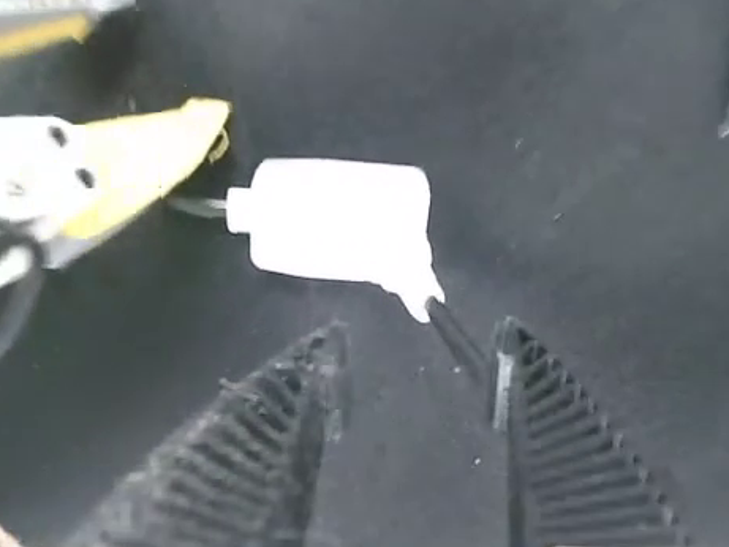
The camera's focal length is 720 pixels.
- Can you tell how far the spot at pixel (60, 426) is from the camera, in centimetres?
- 24.7 centimetres
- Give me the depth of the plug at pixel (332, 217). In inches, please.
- 7.9 inches
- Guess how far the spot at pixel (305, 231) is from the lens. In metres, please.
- 0.202 metres
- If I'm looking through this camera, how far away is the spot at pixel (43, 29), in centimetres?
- 18.4 centimetres
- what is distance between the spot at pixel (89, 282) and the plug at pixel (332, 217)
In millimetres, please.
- 86 millimetres
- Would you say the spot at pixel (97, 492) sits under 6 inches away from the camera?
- no
